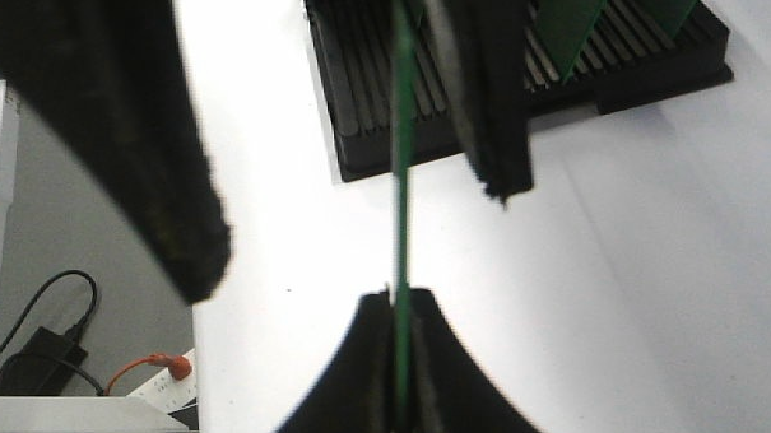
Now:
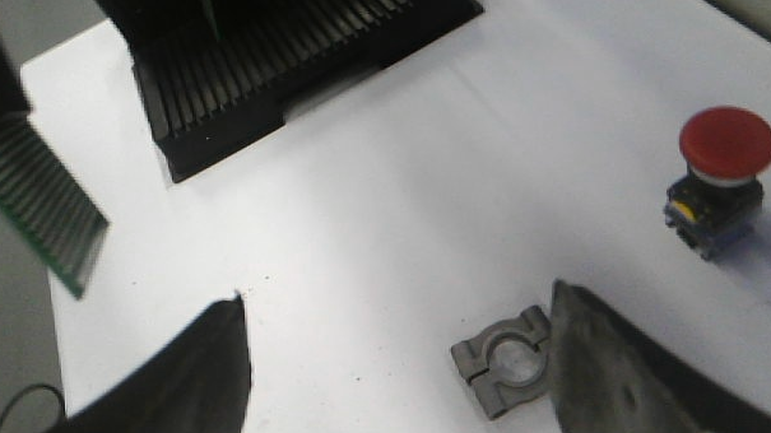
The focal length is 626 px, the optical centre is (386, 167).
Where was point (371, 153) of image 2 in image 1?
[579, 217]
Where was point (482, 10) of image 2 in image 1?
[731, 77]
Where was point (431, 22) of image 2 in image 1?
[671, 77]
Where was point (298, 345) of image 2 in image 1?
hidden
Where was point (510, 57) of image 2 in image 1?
[761, 150]
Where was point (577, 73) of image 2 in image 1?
out of view
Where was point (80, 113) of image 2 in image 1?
[240, 59]
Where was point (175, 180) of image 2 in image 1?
[344, 177]
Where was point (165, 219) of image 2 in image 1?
[329, 220]
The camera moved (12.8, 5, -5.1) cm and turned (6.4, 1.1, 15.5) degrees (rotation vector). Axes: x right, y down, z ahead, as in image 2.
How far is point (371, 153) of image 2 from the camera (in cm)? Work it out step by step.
Same point in image 1: (579, 217)
Lens distortion: small
With the camera's turn undone = (579, 217) rotated by (-6.4, -1.1, -15.5) degrees = (584, 234)
Parallax in x = 584 - 371 = 213 px
Pixels from centre = 584 - 386 = 198 px
Depth = (focal length * move right - pixels from centre * move ahead) / parallax = (626 * 12.8 - 198 * (-5.1)) / 213 = (8012.8 - (-1009.8)) / 213 = 9022.6 / 213 = 42.4 cm
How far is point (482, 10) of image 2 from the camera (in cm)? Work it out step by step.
Same point in image 1: (731, 77)
Lens distortion: small
With the camera's turn undone = (731, 77) rotated by (-6.4, -1.1, -15.5) degrees = (684, 63)
Parallax in x = 684 - 482 = 202 px
Pixels from centre = 684 - 386 = 298 px
Depth = (focal length * move right - pixels from centre * move ahead) / parallax = (626 * 12.8 - 298 * (-5.1)) / 202 = (8012.8 - (-1519.8)) / 202 = 9532.6 / 202 = 47.2 cm
